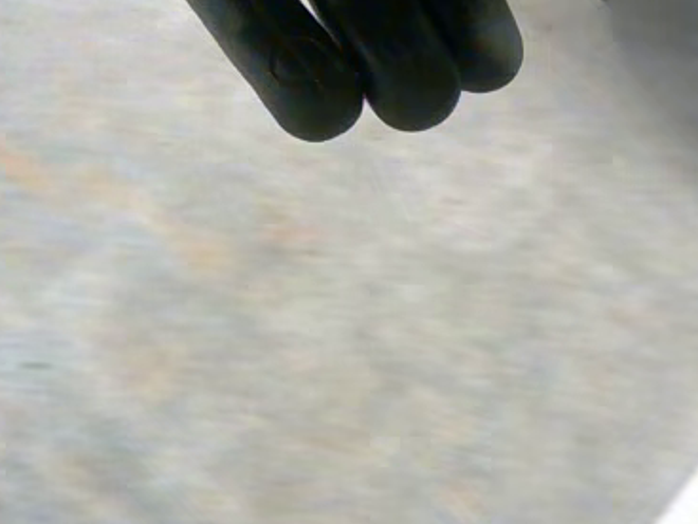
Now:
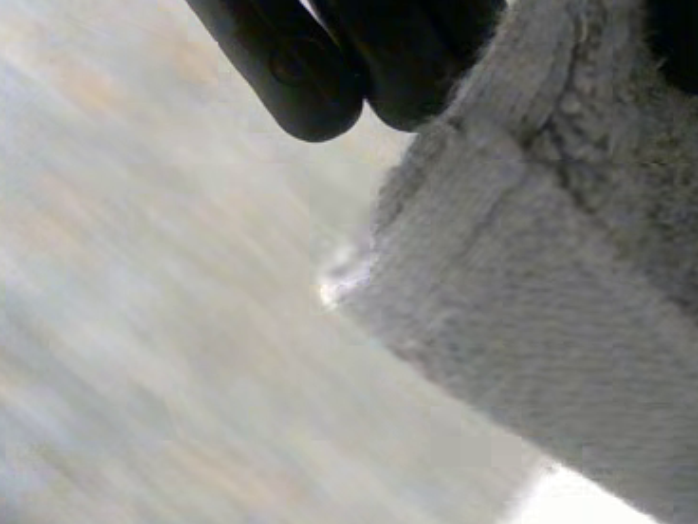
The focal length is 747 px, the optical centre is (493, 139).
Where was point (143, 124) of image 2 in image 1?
[260, 311]
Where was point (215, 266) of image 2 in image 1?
[304, 442]
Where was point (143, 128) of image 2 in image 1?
[259, 314]
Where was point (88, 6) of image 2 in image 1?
[228, 209]
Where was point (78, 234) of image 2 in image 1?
[195, 401]
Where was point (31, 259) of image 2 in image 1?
[154, 419]
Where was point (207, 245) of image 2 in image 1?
[300, 422]
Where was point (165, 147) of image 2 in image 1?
[276, 332]
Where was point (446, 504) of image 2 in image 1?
out of view
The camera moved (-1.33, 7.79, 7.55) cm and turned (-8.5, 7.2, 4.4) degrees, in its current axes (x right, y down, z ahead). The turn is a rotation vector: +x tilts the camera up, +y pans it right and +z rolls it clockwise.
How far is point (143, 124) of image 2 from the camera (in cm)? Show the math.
In image 1: (260, 311)
Lens distortion: small
Corrected for the turn = (260, 311) rotated by (8.5, -7.2, -4.4) degrees = (170, 224)
Parallax in y = 224 - 124 = 100 px
Pixels from centre = 224 - 139 = 85 px
Depth = (focal length * move down - pixels from centre * move ahead) / parallax = (747 * 7.79 - 85 * 7.55) / 100 = (5819.13 - 641.75) / 100 = 5177.38 / 100 = 51.8 cm
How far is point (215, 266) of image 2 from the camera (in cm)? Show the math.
In image 1: (304, 442)
Lens distortion: small
Corrected for the turn = (304, 442) rotated by (8.5, -7.2, -4.4) degrees = (232, 345)
Parallax in y = 345 - 266 = 79 px
Pixels from centre = 345 - 139 = 206 px
Depth = (focal length * move down - pixels from centre * move ahead) / parallax = (747 * 7.79 - 206 * 7.55) / 79 = (5819.13 - 1555.3) / 79 = 4263.83 / 79 = 54.0 cm
